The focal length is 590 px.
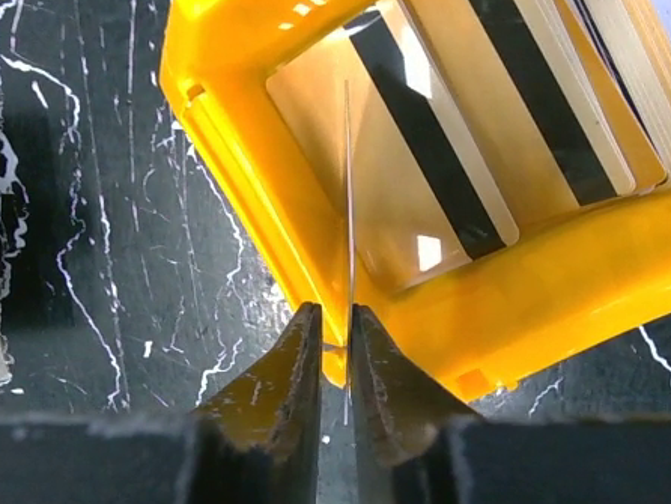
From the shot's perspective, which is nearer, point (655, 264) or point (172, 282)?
point (655, 264)

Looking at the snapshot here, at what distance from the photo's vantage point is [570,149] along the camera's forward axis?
169 millimetres

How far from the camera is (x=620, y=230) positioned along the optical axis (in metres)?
0.162

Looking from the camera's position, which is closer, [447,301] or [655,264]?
[655,264]

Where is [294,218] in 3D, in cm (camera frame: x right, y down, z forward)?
(-1.3, -1.1, 18.8)

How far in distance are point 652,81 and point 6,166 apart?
0.803 feet

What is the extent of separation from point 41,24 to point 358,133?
0.452 feet

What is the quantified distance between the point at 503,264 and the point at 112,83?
163 millimetres

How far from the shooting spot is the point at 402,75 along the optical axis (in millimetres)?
184

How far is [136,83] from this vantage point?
228mm

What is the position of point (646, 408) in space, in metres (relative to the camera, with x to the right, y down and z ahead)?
(0.115, 0.058, 0.216)

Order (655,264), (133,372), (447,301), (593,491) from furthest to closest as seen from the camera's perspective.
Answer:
(133,372), (447,301), (655,264), (593,491)

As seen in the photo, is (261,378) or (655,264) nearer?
(261,378)

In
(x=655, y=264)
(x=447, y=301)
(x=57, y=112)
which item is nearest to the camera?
(x=655, y=264)

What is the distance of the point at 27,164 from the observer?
248 mm

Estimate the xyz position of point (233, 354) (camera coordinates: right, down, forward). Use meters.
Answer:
(-0.043, 0.043, 0.249)

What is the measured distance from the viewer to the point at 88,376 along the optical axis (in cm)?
27.1

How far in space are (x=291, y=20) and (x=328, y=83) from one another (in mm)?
31

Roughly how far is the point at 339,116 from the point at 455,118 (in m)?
0.038

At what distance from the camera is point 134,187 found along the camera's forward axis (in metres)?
0.240

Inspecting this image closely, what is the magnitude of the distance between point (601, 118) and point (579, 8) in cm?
3.0

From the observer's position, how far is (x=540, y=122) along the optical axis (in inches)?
6.73

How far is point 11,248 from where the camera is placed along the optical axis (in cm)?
26.2
